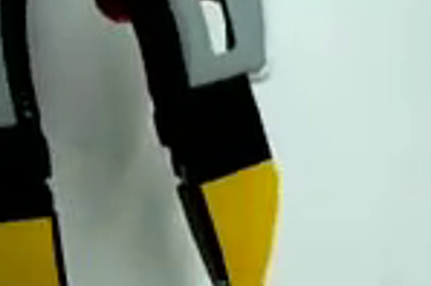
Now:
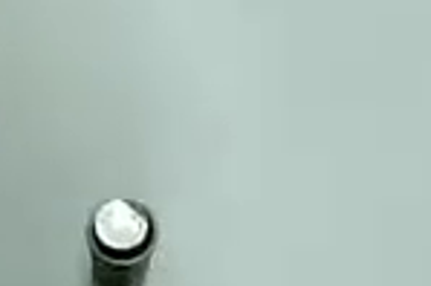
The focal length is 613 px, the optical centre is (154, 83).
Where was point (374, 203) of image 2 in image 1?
out of view
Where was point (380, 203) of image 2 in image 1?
out of view
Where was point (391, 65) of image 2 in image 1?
out of view
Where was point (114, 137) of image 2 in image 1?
out of view
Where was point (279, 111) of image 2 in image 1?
out of view
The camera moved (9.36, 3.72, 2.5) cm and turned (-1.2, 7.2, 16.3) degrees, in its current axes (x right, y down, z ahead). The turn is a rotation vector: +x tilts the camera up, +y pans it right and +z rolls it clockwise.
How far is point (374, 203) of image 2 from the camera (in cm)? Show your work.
Match in image 1: out of view, so can't triangulate
Depth by eye ~ 19.2 cm
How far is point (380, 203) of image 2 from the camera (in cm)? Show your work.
Match in image 1: out of view, so can't triangulate
Depth by eye ~ 19.2 cm
